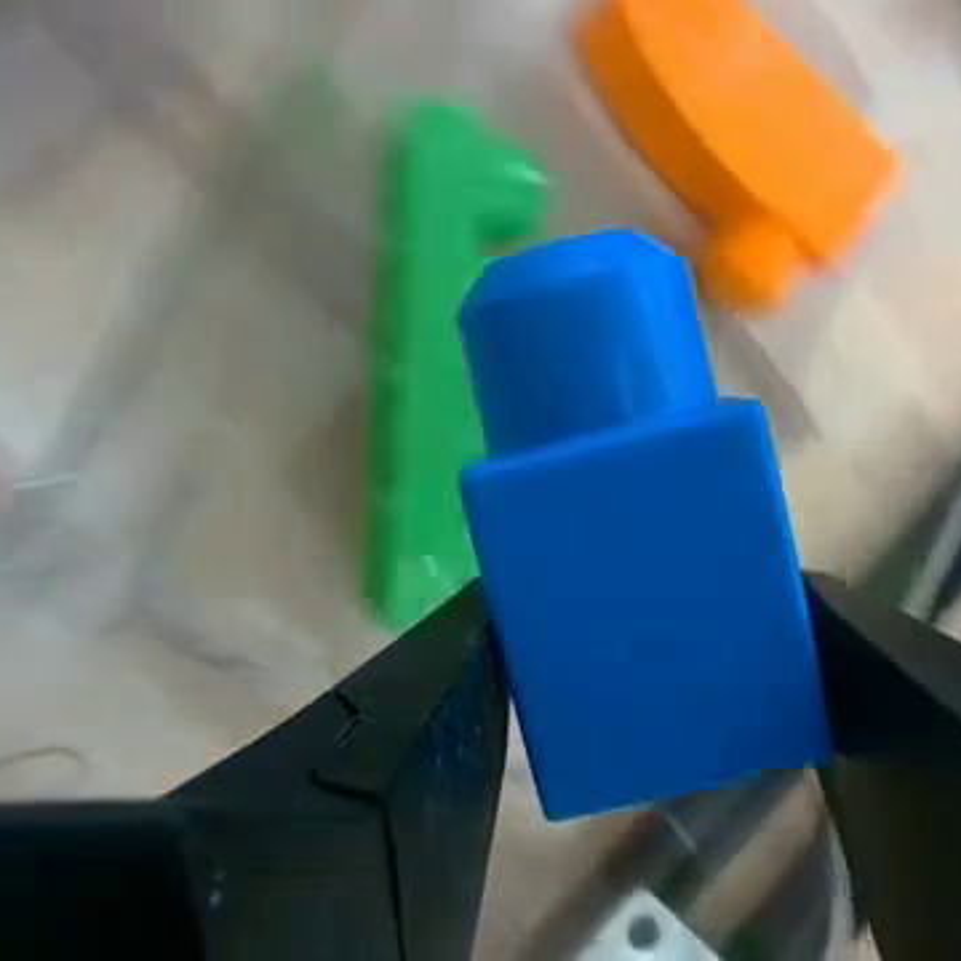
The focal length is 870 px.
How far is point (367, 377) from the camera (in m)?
0.236
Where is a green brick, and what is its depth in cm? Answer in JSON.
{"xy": [425, 351], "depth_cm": 20.6}
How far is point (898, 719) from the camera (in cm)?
7.8
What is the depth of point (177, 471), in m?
0.224
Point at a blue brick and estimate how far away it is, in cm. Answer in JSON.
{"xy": [631, 572], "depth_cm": 8.6}
